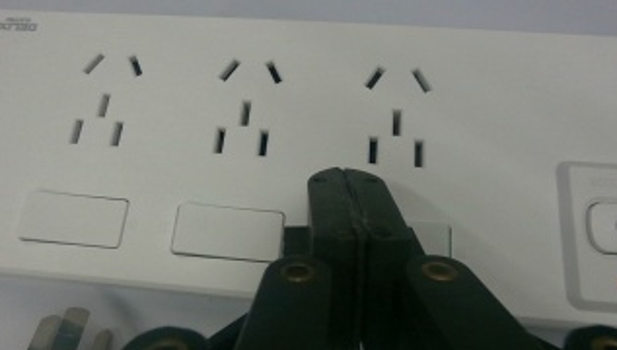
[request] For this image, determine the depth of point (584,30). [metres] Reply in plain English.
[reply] The range from the camera to point (584,30) is 0.157m.
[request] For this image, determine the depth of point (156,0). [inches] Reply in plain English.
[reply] The distance between the lens and point (156,0) is 6.7in.
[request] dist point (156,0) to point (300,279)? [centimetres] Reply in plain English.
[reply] Going straight from point (156,0) to point (300,279) covers 15.0cm.
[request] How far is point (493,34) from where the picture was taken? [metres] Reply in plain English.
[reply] Point (493,34) lies at roughly 0.129m from the camera.
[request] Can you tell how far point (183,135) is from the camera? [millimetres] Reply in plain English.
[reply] Point (183,135) is at a depth of 124mm.
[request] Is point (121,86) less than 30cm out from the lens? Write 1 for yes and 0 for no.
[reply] 1
